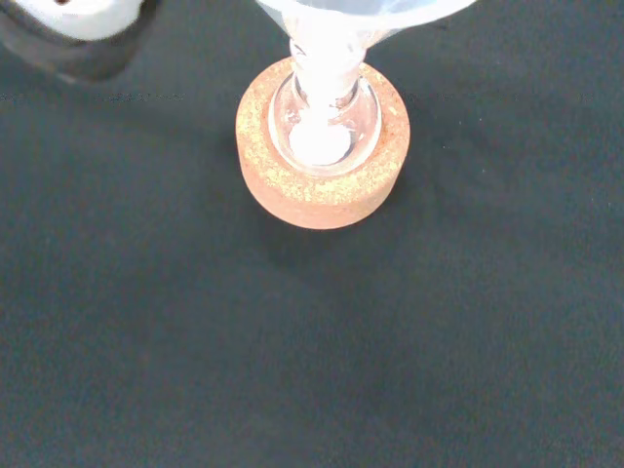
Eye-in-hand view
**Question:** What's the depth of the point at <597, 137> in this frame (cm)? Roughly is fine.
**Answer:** 30 cm

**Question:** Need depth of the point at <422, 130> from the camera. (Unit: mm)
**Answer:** 299 mm

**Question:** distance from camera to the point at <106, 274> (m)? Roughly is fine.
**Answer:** 0.27 m

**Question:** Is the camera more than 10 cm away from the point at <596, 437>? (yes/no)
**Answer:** Yes

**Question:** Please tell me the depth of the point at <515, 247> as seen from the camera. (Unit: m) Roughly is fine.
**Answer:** 0.28 m

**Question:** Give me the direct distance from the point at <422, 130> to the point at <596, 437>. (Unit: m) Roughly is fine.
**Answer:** 0.16 m

